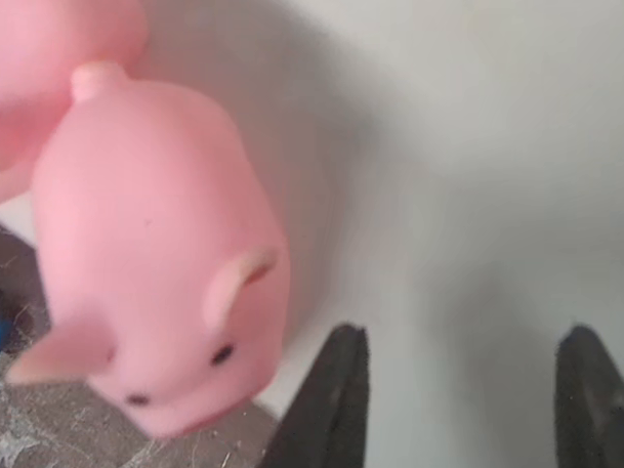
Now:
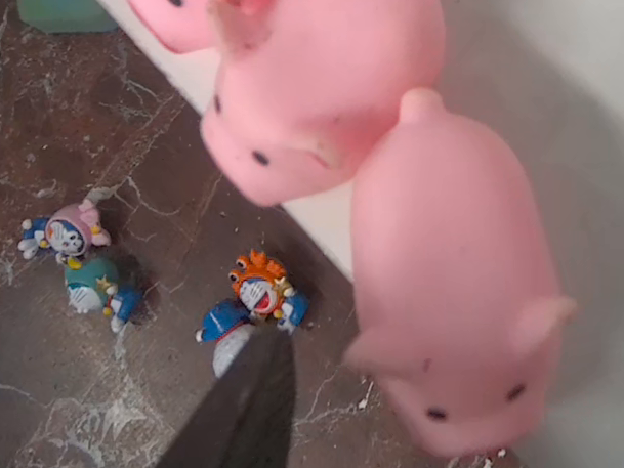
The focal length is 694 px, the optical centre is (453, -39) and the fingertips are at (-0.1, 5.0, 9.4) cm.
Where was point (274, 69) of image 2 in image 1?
out of view
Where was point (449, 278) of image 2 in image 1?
[135, 257]
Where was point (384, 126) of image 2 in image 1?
[58, 111]
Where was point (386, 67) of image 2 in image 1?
[48, 46]
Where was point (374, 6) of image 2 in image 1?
out of view
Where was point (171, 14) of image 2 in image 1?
out of view
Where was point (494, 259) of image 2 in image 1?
[184, 225]
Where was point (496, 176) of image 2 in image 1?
[187, 137]
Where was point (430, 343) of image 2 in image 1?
[116, 330]
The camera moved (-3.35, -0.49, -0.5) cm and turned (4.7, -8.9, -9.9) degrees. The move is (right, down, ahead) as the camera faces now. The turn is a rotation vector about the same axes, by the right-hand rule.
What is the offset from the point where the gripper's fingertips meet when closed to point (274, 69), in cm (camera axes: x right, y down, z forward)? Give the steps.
Match in image 1: out of view, so can't triangulate
Estimated depth ≈ 11.1 cm
Right of the camera = (x − centre x) × depth / focal length = (274 − 453) × 11.1 / 694 = -2.9 cm
Down from the camera = (y − centre y) × depth / focal length = (69 − (-39)) × 11.1 / 694 = 1.7 cm
Offset = (right, down, depth) − fingertips = (-2.9, 1.7, 11.1) − (-0.1, 5.0, 9.4) = (-2.8, -3.3, 1.7) cm
Would the fingertips close on that exact spot? no
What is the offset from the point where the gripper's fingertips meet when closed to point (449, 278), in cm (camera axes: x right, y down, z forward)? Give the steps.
Match in image 1: (135, 257)
Lens distortion: small
Corrected for the turn = (135, 257) rotated by (-4.7, 8.9, 9.9) degrees = (200, 256)
Disparity in x = 200 − 449 = -249 px
Pixels from centre = 200 − 453 = -253 px
Depth = (focal length × move right − pixels from centre × move ahead) / disparity = (694 × (-3.35) − (-253) × (-0.5)) / (-249) = (-2324.9 − 126.5) / (-249) = -2451.4 / (-249) = 9.8 cm
Right of the camera ≈ -0.1 cm
Down from the camera ≈ 4.2 cm
Offset = (right, down, depth) − fingertips = (-0.1, 4.2, 9.8) − (-0.1, 5.0, 9.4) = (0.0, -0.8, 0.4) cm
Would the fingertips close on that exact spot? maybe
